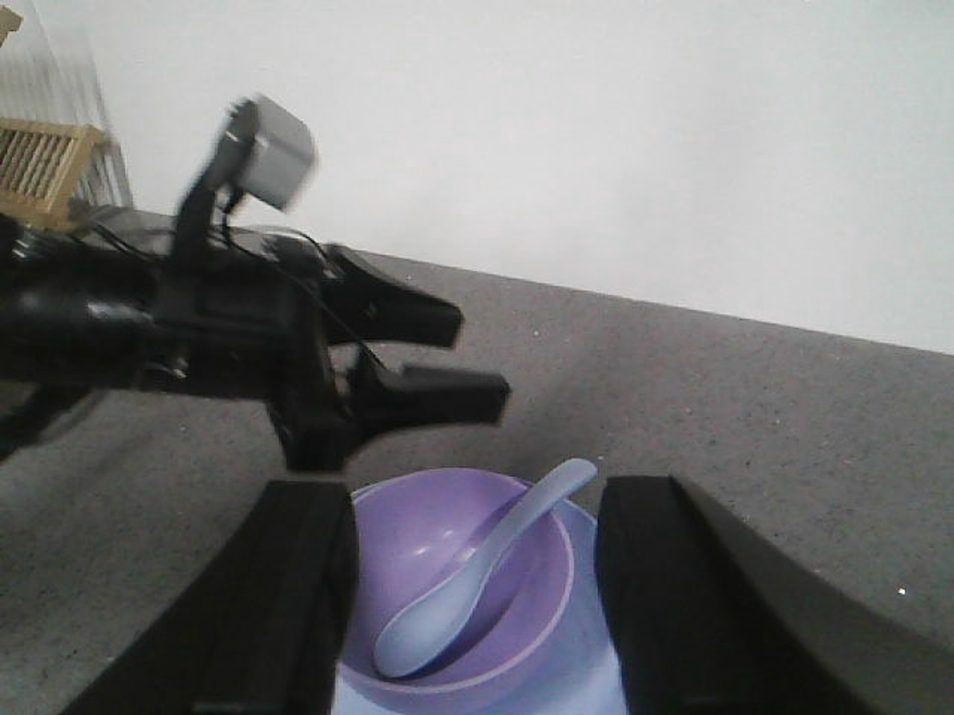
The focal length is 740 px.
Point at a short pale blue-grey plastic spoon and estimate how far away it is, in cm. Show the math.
Pixel: (474, 572)
Opposite edges: (381, 671), (590, 462)
Size in pixels = √((590 - 381)² + (671 - 462)²) = 296 px
Actual size ≈ 14.9 cm
Depth = focal length · actual size / size in pixels = 740 · 14.9 / 296 = 37.2 cm
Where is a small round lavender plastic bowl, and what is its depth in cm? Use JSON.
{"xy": [434, 538], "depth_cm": 42.7}
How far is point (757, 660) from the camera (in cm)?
8.0
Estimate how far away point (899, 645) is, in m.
0.073
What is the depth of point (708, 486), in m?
0.477
